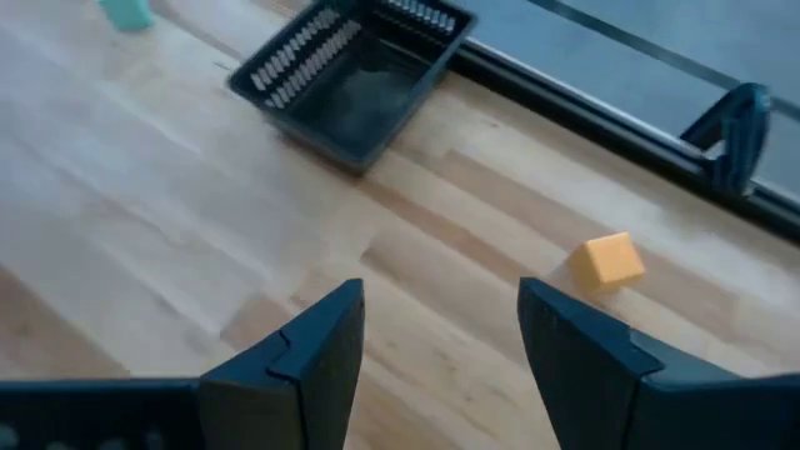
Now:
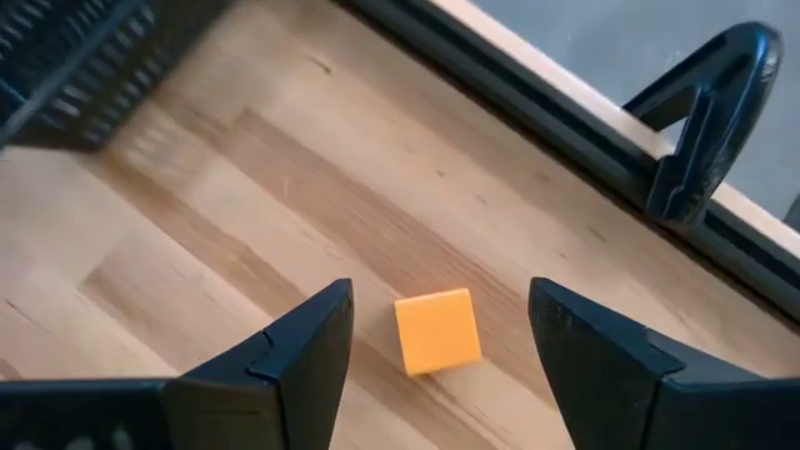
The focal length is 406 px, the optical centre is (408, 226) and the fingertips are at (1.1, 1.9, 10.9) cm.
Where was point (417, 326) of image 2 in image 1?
[603, 253]
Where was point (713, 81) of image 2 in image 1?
[732, 116]
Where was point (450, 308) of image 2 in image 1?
[620, 242]
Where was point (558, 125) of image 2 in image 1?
[646, 145]
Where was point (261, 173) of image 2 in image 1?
[466, 185]
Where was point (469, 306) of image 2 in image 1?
[630, 242]
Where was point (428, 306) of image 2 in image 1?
[607, 243]
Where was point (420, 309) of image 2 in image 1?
[603, 244]
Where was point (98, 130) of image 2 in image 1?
[371, 160]
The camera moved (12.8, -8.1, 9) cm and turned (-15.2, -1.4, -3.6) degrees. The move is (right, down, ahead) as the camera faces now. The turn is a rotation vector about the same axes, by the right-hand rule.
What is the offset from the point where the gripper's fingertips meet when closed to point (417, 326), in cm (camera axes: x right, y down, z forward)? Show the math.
Match in image 1: (603, 253)
Lens distortion: small
Without the rotation = (603, 253) rotated by (15.2, 1.4, 3.6) degrees = (620, 157)
Parallax in x = 620 - 417 = 203 px
Pixels from centre = 620 - 408 = 212 px
Depth = (focal length * move right - pixels from centre * move ahead) / parallax = (406 * 12.8 - 212 * 9) / 203 = (5196.8 - 1908) / 203 = 3288.8 / 203 = 16.2 cm
Right of the camera = (x - centre x) * depth / focal length = (417 - 408) * 16.2 / 406 = 0.4 cm
Down from the camera = (y - centre y) * depth / focal length = (326 - 226) * 16.2 / 406 = 4.0 cm
Offset = (right, down, depth) - fingertips = (0.4, 4.0, 16.2) - (1.1, 1.9, 10.9) = (-0.7, 2.1, 5.3) cm
Between the fingers? no
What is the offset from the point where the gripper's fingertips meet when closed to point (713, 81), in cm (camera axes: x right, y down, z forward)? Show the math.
Match in image 1: (732, 116)
Lens distortion: too large to triangulate
Estimated depth: about 18.1 cm
Right of the camera: about 13.7 cm
Down from the camera: about -6.6 cm
Offset = (right, down, depth) - fingertips = (13.7, -6.6, 18.1) - (1.1, 1.9, 10.9) = (12.6, -8.5, 7.2) cm
Between the fingers? no
